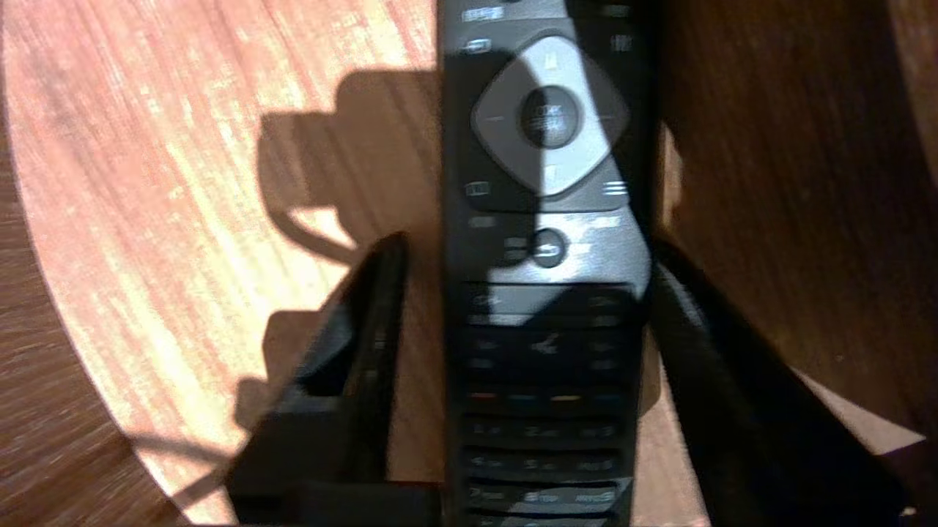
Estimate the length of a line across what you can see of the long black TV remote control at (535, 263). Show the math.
Physical size ≈ 3.7 cm
Edges: (444, 263), (651, 263)
Apparent size = 651 − 444 = 207 px
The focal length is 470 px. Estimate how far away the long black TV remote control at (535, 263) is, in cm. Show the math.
Depth = focal length × physical size ÷ apparent size = 470 × 3.7 ÷ 207 = 8.4 cm
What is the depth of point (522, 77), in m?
0.079
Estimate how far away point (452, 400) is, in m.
0.091
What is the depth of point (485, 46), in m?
0.079
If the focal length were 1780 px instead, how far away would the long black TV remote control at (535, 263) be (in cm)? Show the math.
Depth = focal length × physical size ÷ apparent size = 1780 × 3.7 ÷ 207 = 31.8 cm
